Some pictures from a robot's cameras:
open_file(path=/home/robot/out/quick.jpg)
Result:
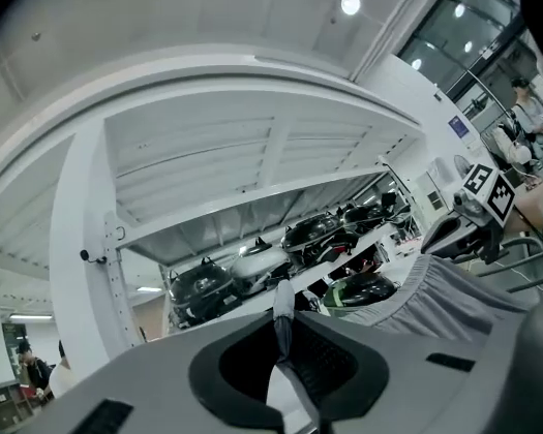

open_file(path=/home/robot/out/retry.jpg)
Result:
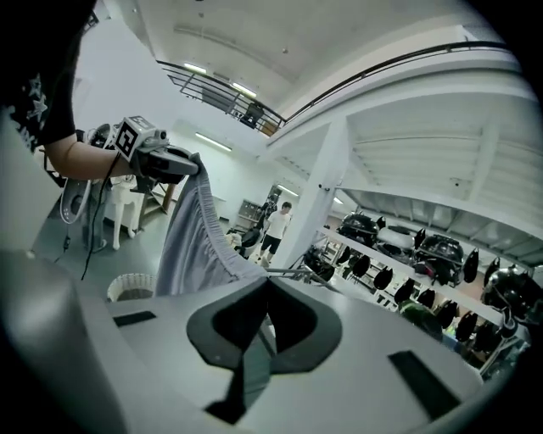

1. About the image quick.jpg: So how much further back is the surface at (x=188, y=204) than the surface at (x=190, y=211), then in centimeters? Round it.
155
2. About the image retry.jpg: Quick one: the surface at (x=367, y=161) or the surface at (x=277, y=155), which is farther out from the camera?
surface at (x=277, y=155)
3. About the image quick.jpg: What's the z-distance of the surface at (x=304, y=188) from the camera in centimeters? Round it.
83
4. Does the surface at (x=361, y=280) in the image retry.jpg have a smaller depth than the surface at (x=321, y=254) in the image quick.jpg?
No.
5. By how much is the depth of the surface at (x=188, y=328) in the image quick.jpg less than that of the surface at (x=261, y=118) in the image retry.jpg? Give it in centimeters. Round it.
264
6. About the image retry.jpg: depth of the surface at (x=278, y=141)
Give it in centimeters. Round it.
261
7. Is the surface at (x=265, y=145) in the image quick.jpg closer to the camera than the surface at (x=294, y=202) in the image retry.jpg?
Yes.
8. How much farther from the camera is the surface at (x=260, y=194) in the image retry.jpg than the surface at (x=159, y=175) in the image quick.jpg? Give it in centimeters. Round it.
312
